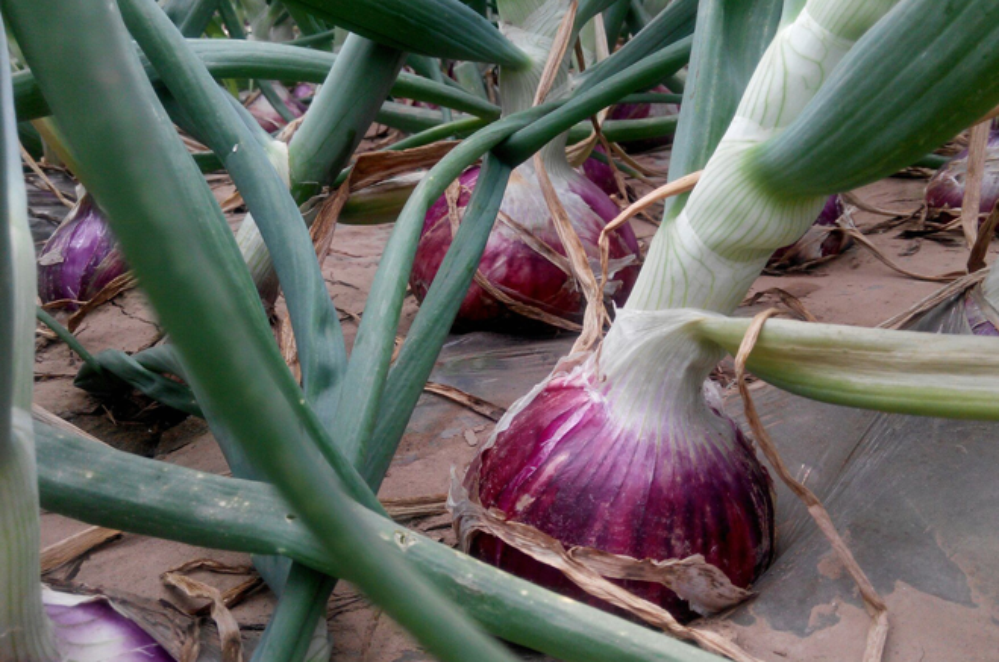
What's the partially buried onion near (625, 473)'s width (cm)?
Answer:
~7.9 centimetres
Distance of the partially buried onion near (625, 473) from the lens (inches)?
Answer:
~13.3 inches
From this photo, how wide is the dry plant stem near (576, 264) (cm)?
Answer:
~0.6 centimetres
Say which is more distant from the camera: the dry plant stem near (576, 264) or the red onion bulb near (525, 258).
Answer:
the red onion bulb
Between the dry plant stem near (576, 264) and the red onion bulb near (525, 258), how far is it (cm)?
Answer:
~9.5 centimetres
